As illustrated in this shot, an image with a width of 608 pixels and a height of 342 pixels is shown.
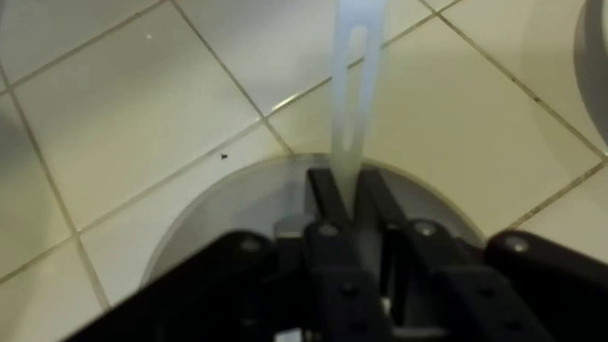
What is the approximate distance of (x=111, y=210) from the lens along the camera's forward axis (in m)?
0.27

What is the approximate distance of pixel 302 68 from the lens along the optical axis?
302mm

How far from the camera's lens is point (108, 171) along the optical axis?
0.28 m

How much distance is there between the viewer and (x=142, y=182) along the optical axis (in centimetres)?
27.9

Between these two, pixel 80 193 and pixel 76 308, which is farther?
pixel 80 193

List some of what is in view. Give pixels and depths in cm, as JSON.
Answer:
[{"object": "white spoon", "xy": [354, 112], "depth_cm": 18.7}]

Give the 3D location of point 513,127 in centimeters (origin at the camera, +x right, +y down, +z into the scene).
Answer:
(9.9, -2.1, 27.4)

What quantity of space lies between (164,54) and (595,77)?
0.23 metres

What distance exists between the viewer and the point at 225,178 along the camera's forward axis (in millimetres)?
267

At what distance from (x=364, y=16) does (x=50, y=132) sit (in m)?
0.21

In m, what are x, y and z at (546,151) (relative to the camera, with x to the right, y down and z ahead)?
(0.111, -0.009, 0.268)

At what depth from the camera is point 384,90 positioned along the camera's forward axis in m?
0.29

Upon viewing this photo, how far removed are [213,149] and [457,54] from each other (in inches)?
5.40

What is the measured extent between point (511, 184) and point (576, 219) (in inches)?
1.14

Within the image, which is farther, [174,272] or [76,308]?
[76,308]

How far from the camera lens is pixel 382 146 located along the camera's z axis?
0.28 meters

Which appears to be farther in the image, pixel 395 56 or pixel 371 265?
pixel 395 56

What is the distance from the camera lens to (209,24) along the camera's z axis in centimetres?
32.3
